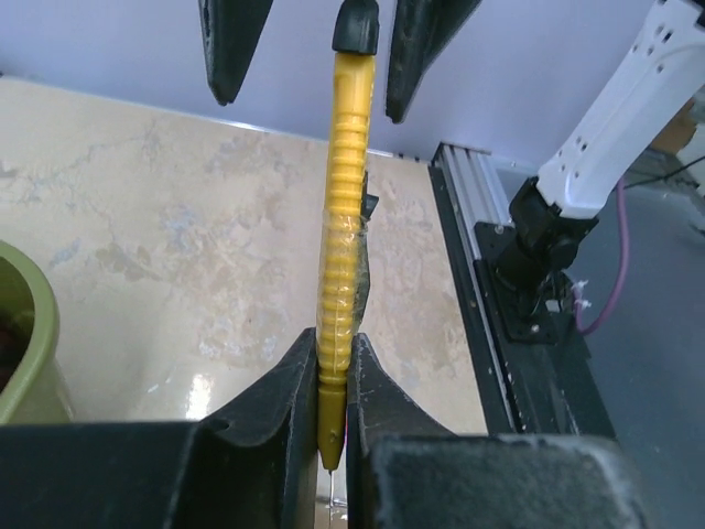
the spot at pixel (127, 194) depth (from camera) = 20.0 inches
the spot at pixel (525, 407) distance from lens = 18.2 inches
farther target (the spot at pixel (112, 207), the spot at pixel (84, 63)) = the spot at pixel (84, 63)
camera-to-spot at pixel (243, 211) distance = 21.2 inches
the spot at pixel (190, 261) distance to camera = 18.5 inches
